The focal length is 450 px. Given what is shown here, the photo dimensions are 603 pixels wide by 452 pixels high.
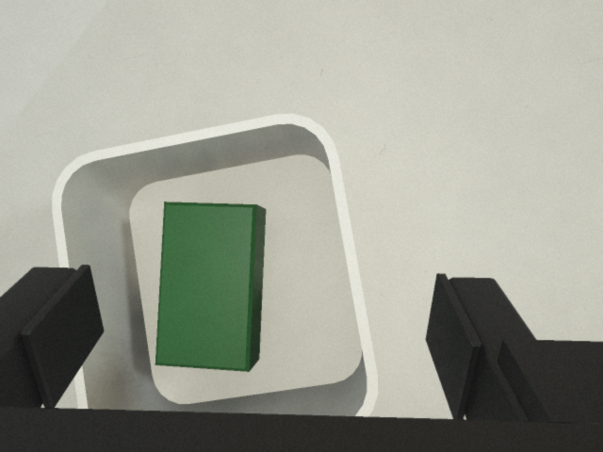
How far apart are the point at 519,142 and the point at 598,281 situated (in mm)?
66

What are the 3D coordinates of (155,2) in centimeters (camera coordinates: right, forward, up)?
(-6.9, 21.3, 10.7)

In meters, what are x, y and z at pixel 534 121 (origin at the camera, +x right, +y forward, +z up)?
(0.100, 0.192, 0.045)

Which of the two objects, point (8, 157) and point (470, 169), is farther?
point (8, 157)

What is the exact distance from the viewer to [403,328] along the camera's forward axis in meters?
0.194

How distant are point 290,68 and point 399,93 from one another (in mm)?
50

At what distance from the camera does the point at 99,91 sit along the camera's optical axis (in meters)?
0.214

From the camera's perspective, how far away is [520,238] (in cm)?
19.1

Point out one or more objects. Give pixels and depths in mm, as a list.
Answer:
- block (211, 285): 176 mm
- bin (296, 273): 196 mm

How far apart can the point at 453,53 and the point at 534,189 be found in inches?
2.73

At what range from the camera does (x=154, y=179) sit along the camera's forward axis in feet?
0.656

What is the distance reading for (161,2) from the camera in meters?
0.213

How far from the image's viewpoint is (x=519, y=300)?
0.189m

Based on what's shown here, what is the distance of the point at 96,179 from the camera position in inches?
6.74

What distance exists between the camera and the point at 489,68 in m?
0.196

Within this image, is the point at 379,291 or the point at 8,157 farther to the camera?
the point at 8,157

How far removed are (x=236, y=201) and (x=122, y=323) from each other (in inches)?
2.76
